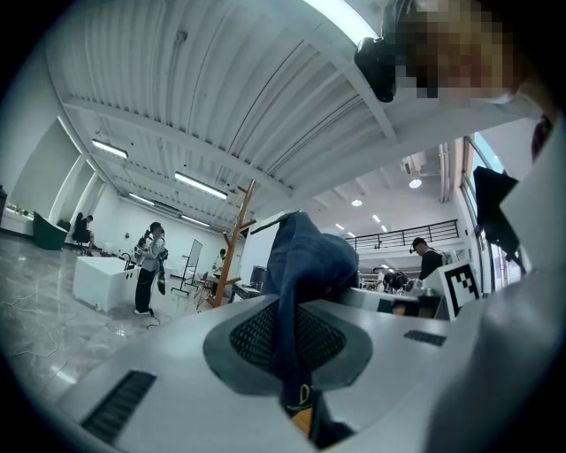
- What distance separates the point at column 402, row 176 from the camera in m?
- 3.98 metres
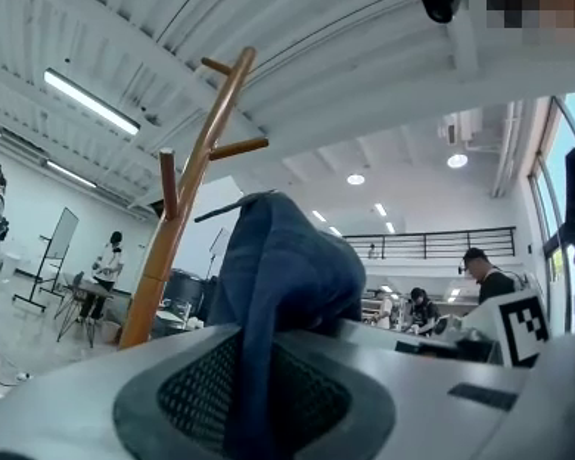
- What distance separates the point at column 205, row 230 from the camera in m?
- 3.67 metres
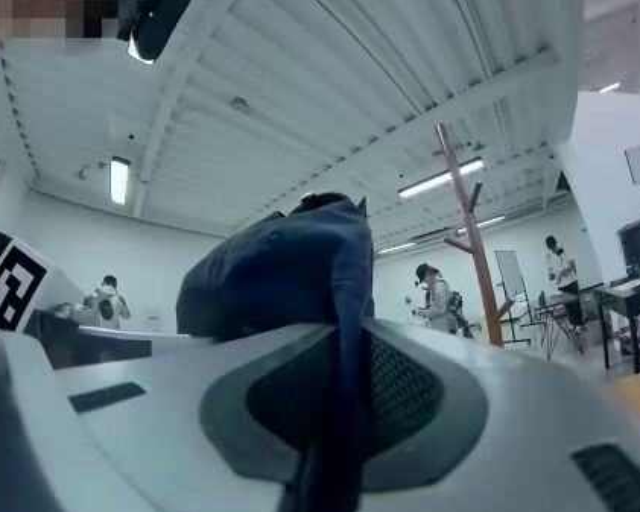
- What distance separates the point at column 332, row 12 from the camera in m?
- 0.99 metres
